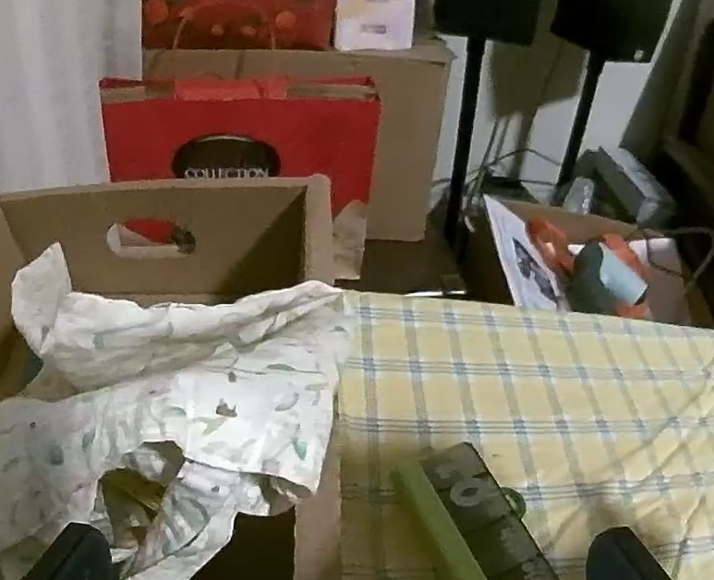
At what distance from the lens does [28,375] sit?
0.316 meters

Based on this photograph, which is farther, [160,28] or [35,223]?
[160,28]

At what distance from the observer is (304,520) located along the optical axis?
16.5 centimetres

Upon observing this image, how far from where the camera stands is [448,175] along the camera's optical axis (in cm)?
112.5

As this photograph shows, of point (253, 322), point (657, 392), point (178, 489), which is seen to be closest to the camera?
point (178, 489)

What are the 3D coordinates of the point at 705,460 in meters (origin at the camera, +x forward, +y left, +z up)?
(0.314, -0.232, -0.105)

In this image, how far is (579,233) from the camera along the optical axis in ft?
2.663

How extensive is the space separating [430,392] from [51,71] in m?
0.383

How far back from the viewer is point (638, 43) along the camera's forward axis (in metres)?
0.810

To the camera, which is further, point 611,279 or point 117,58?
point 611,279

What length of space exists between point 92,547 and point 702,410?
39.8 cm

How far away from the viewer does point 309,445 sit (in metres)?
0.160

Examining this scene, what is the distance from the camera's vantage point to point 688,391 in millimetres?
365

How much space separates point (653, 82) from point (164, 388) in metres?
1.194

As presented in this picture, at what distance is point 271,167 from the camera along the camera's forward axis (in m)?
0.613

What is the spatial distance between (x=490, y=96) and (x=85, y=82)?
2.723 ft

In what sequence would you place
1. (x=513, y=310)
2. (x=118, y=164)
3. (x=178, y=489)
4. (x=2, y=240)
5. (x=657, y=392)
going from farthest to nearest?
(x=118, y=164)
(x=513, y=310)
(x=657, y=392)
(x=2, y=240)
(x=178, y=489)

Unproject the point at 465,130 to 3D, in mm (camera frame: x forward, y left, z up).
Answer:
(901, -176, 264)

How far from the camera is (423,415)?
32.6 centimetres

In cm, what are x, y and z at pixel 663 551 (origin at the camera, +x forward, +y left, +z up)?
(25.7, -17.2, -13.9)

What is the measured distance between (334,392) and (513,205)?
68.4 cm

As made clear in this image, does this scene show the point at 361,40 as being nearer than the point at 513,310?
No

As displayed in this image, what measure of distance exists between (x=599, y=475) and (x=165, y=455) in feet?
0.832
